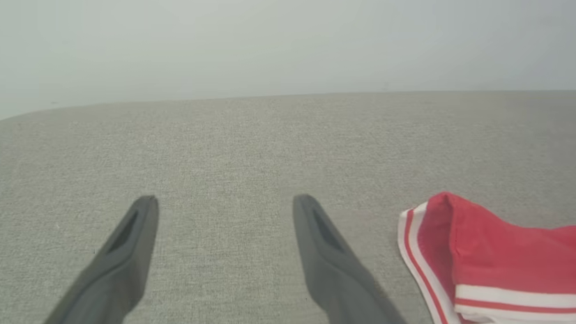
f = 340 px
Give me the range from the camera to the surface at 235,85.
Options: 30 cm | 64 cm
64 cm
Along the viewing direction, how far away is the surface at 210,178?
Options: 31 cm | 18 cm | 10 cm
31 cm
Tell me how far into the scene the surface at 268,136 sits, measured from the camera.
Options: 38 cm | 58 cm
38 cm
Distance of the surface at 76,322 from the lens?
Options: 3 cm | 6 cm
6 cm
i need the depth for the surface at 76,93
Options: 60 cm | 28 cm
60 cm
Does the surface at 373,251 lie farther from the camera than the surface at 144,184?
Options: No | Yes
No
What is the true 3D distance from the surface at 76,93 to the surface at 235,85?
Options: 145 cm | 66 cm | 30 cm
30 cm
